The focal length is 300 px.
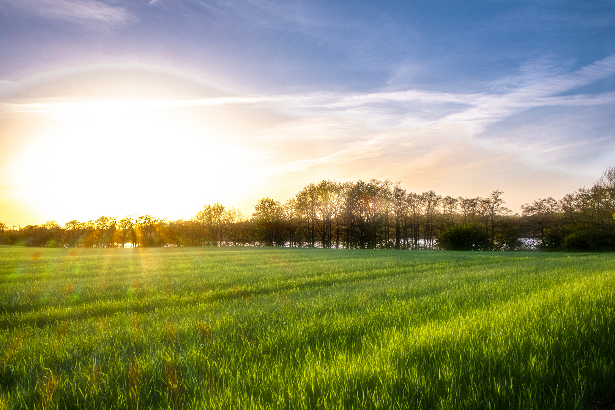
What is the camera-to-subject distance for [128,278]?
11.9 meters

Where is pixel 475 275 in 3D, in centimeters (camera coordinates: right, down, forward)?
(636, 265, 1122)

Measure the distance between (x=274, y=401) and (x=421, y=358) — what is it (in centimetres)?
167

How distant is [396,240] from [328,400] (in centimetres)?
6091

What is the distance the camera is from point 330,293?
313 inches

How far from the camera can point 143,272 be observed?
1382cm

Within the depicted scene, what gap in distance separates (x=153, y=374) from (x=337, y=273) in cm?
985

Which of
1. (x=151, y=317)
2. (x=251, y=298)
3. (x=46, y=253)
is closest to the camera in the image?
(x=151, y=317)

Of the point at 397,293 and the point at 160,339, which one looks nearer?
the point at 160,339

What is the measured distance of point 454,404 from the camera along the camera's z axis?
2.40 meters

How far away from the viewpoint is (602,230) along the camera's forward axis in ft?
137

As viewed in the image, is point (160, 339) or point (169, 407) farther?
point (160, 339)

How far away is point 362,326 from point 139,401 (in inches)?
122

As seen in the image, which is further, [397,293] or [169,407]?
[397,293]

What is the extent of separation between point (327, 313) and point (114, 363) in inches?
129

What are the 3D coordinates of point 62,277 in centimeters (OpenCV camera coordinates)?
(-1000, 297, 1214)

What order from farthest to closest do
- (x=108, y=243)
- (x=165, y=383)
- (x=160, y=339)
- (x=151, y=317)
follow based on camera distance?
(x=108, y=243) > (x=151, y=317) > (x=160, y=339) > (x=165, y=383)

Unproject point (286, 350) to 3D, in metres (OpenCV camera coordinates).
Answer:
(-0.27, 1.85, 3.78)

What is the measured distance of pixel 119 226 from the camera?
243 feet

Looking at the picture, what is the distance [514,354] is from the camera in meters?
3.15

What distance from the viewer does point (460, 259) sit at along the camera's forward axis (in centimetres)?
1992

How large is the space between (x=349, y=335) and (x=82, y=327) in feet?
15.0

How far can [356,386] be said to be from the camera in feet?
8.87
